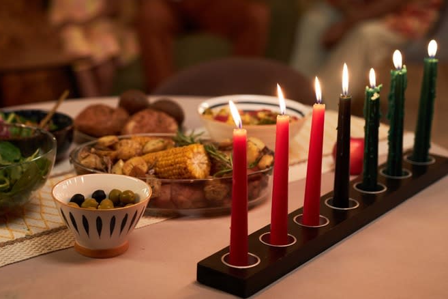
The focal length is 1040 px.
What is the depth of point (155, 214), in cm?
149.5
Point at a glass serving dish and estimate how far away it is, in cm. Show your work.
Location: (188, 190)
Endpoints: (75, 169), (264, 199)
Span in the image = √((264 - 75)² + (199 - 169)²) = 191 px
True span ≈ 27.2 cm
Distance = focal length × true span / span in the image = 1040 × 27.2 / 191 = 148.1 cm
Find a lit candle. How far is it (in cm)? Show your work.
Location: (239, 194)
Endpoints: (231, 101), (239, 265)
Span in the image = √((239 - 231)² + (265 - 101)²) = 164 px
True span ≈ 19.6 cm
Distance = focal length × true span / span in the image = 1040 × 19.6 / 164 = 124.3 cm
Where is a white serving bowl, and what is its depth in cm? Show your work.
Location: (247, 106)
Endpoints: (200, 115), (310, 114)
Span in the image = √((310 - 200)² + (115 - 114)²) = 110 px
True span ≈ 19.4 cm
Distance = focal length × true span / span in the image = 1040 × 19.4 / 110 = 183.4 cm
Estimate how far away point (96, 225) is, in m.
1.330
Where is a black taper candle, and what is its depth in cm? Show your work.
Location: (342, 148)
Endpoints: (341, 207), (345, 63)
Span in the image = √((345 - 341)² + (207 - 63)²) = 144 px
True span ≈ 19.6 cm
Distance = focal length × true span / span in the image = 1040 × 19.6 / 144 = 141.6 cm
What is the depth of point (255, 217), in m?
1.486
